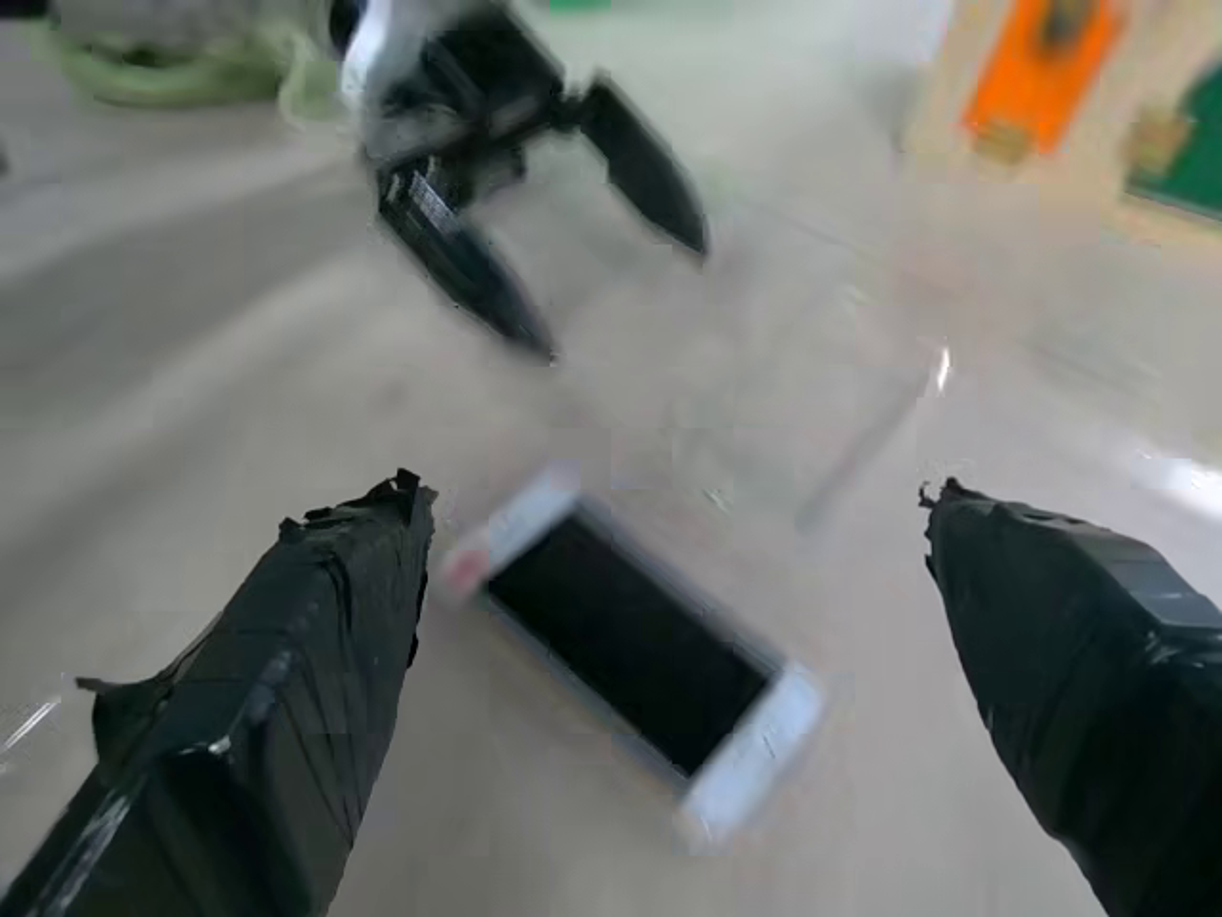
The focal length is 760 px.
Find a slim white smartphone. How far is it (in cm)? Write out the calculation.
Location: (715, 705)
Opposite edges: (507, 507), (773, 780)
Span in pixels = sqrt((773 - 507)^2 + (780 - 507)^2) = 381 px
Real span ≈ 11.5 cm
Depth = focal length * real span / span in pixels = 760 * 11.5 / 381 = 22.9 cm
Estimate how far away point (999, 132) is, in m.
0.39
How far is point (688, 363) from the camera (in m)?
0.30
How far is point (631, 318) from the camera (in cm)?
31.1
